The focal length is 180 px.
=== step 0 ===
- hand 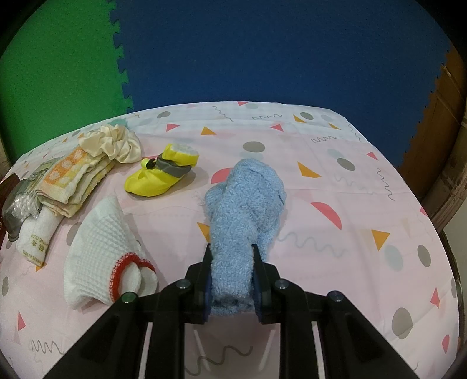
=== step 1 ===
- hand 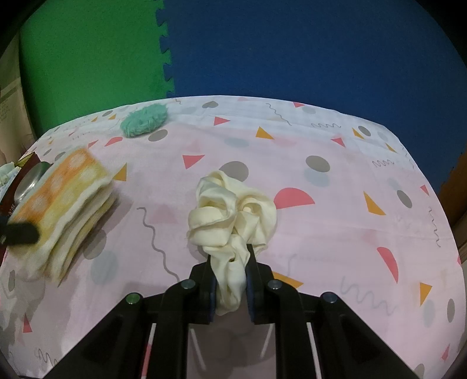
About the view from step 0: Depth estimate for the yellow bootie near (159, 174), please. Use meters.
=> 0.162
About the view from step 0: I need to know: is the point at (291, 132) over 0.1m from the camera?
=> yes
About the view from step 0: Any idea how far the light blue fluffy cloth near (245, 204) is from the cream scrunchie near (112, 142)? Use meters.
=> 0.189
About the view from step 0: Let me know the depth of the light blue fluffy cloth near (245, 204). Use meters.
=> 0.115
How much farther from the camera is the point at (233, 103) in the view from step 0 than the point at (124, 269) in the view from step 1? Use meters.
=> 0.269
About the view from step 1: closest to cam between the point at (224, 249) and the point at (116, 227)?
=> point at (224, 249)
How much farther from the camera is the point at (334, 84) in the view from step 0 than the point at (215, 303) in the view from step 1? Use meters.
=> 0.284
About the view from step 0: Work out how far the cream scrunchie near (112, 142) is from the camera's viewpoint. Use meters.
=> 0.186
